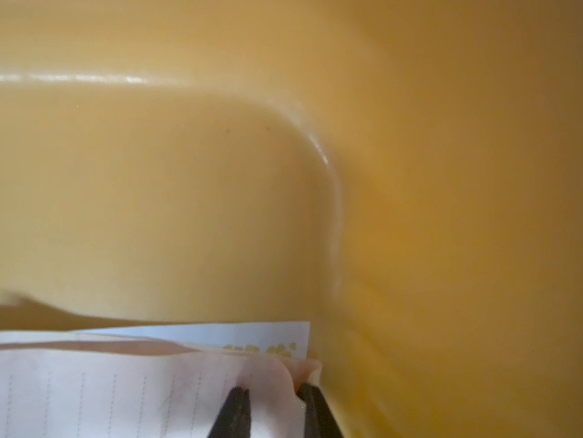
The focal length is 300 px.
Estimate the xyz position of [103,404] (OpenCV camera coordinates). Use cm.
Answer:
(-5.4, 5.0, 8.0)

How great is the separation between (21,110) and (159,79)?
0.108 ft

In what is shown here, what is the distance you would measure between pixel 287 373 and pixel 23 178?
8.6cm

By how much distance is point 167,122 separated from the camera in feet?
0.253

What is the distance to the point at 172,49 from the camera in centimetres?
7.5

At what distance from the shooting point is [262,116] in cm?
8.2

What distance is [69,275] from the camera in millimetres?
75

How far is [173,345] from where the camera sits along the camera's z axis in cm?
8.2

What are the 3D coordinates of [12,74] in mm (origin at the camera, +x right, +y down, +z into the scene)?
(-67, -32, 69)

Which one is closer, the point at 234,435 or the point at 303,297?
the point at 234,435

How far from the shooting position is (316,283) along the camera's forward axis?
90 mm

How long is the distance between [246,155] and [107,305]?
2.11 inches

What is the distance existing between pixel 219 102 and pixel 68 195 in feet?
0.145

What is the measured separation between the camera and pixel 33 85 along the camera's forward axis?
0.229 ft

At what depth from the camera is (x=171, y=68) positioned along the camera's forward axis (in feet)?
0.250

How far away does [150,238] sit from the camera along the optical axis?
0.078 metres

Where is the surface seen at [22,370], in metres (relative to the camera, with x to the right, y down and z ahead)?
(-0.073, 0.038, 0.075)

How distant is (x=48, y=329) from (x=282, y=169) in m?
0.075

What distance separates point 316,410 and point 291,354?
16mm
